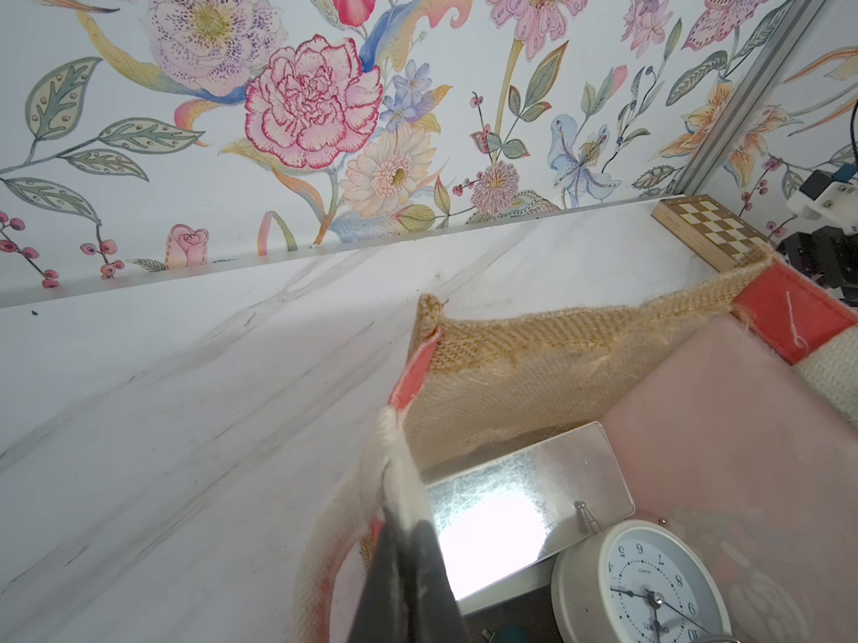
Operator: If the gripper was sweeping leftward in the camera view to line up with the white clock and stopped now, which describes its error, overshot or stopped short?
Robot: overshot
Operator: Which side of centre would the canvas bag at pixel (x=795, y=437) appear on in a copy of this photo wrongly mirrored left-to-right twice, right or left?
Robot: right
